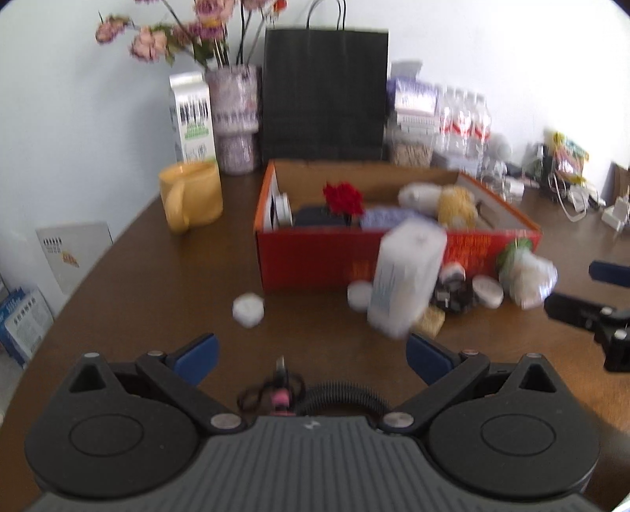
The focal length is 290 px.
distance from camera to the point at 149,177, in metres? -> About 0.708 metres.
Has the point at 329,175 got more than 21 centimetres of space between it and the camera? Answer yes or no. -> Yes.
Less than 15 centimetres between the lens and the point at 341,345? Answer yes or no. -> No.
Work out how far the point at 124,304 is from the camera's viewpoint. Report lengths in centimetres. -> About 26.5 centimetres.
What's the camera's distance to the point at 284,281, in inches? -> About 11.0 inches.
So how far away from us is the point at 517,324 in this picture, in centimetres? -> About 24.6 centimetres.
